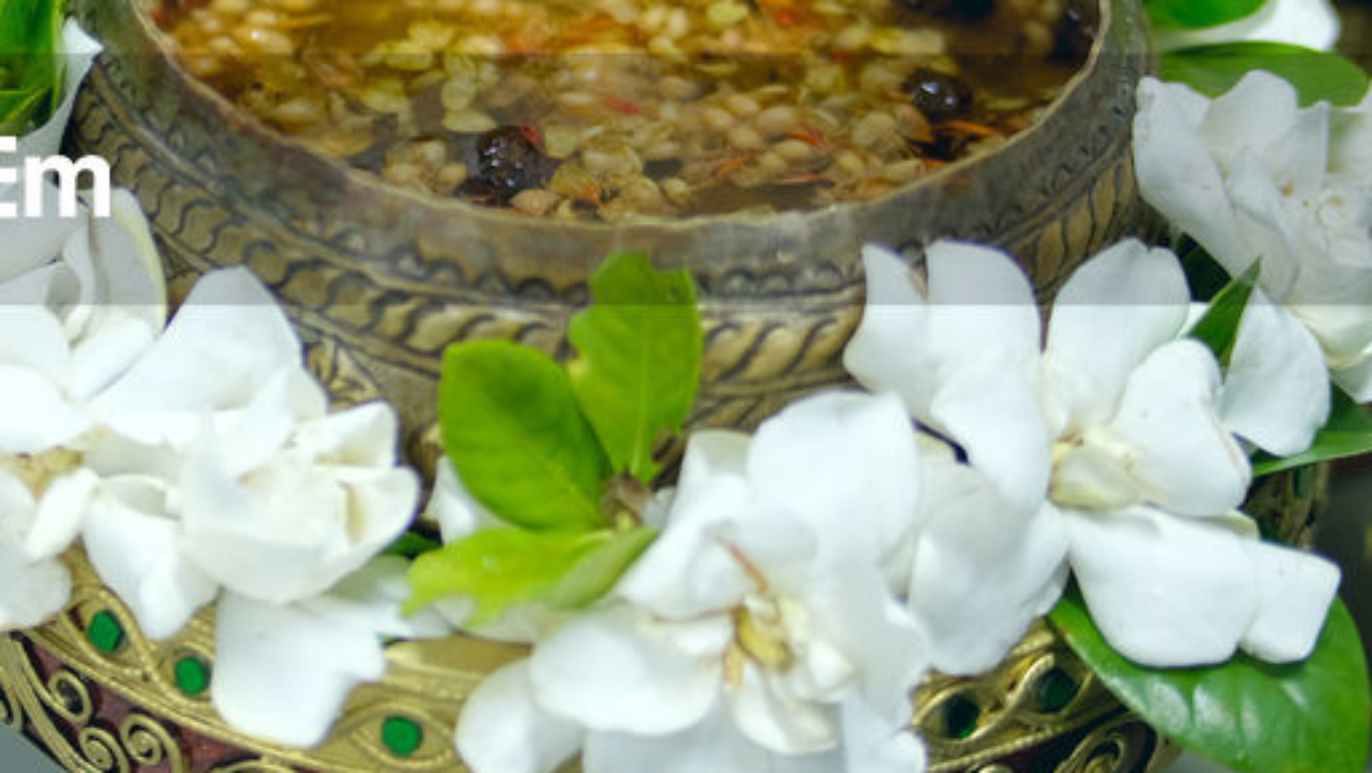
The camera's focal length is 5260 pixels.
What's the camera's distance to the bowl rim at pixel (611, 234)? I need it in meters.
about 0.752 m
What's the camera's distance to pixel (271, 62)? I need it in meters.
about 0.831 m
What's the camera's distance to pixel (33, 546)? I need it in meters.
about 0.761 m
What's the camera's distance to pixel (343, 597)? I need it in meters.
about 0.761 m
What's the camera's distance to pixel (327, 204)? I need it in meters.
about 0.768 m
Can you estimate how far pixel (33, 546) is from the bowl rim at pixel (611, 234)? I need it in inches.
about 3.7 in
